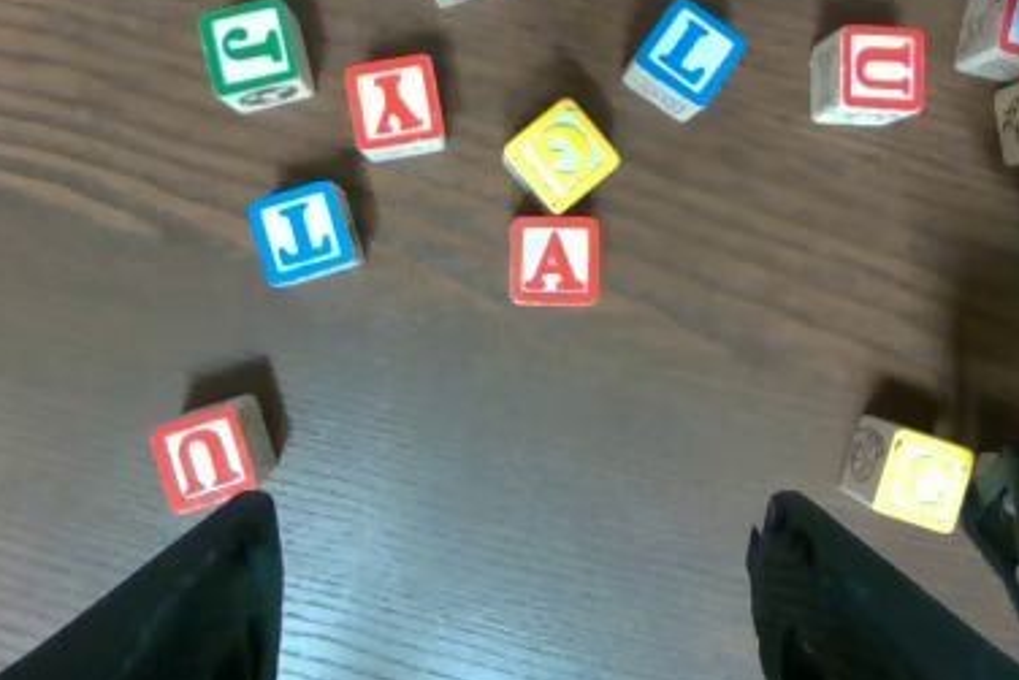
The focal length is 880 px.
the yellow block at x=562, y=158 grasp width: 3.2 cm
depth of the yellow block at x=562, y=158: 30.6 cm
